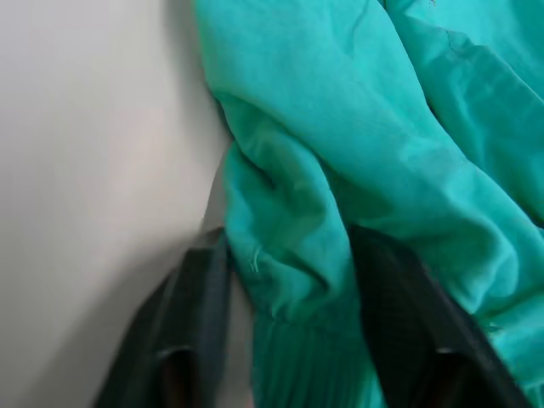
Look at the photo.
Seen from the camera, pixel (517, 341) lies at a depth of 88 mm.
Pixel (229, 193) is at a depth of 95 mm.
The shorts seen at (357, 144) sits 92 mm from the camera.
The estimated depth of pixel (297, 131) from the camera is 94 mm.
